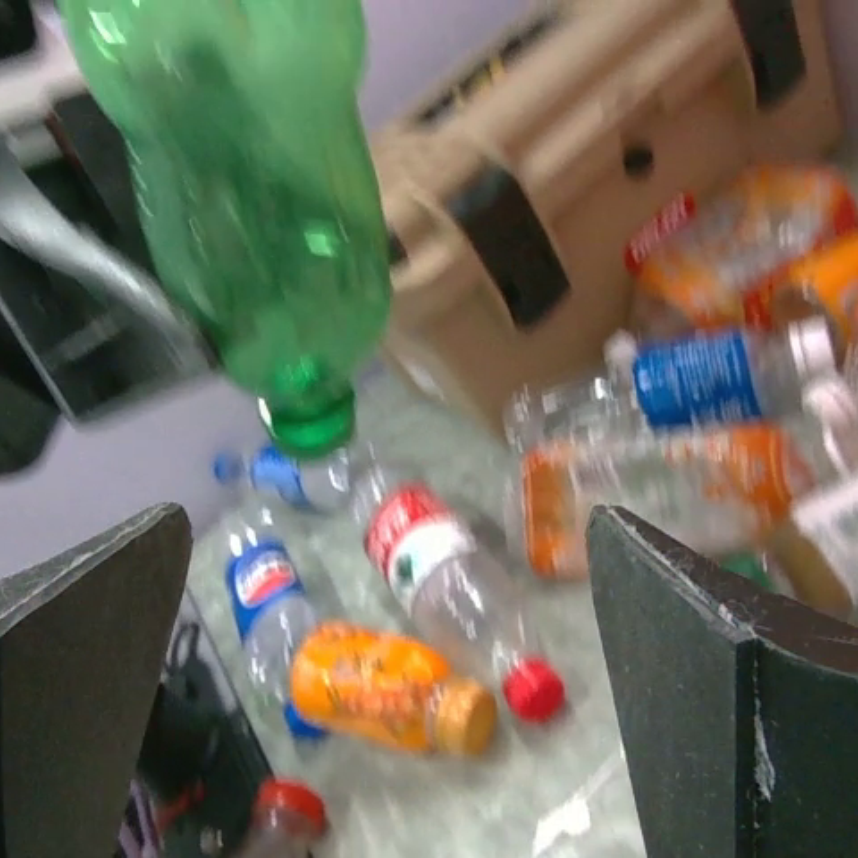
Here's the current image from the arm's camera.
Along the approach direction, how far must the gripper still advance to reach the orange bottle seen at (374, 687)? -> Still 8.8 cm.
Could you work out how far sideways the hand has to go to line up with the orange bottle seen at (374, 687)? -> Something like 1.9 cm left.
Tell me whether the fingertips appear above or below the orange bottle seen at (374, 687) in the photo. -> The fingertips appear above the orange bottle seen at (374, 687) in the photo.
